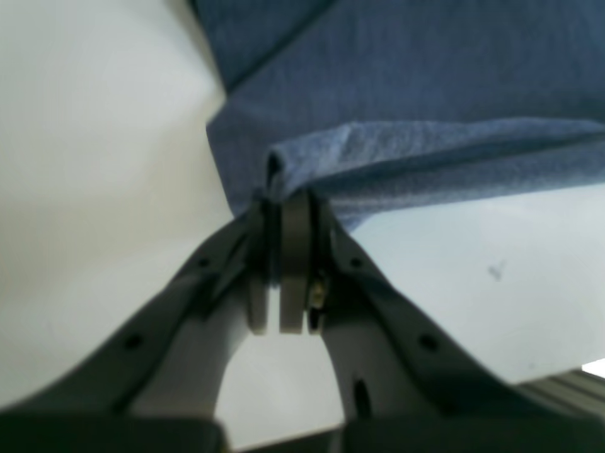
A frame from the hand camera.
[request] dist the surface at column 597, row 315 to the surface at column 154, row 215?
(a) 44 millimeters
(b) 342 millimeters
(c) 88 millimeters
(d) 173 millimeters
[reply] (b)
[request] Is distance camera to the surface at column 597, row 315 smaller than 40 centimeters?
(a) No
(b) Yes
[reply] (b)
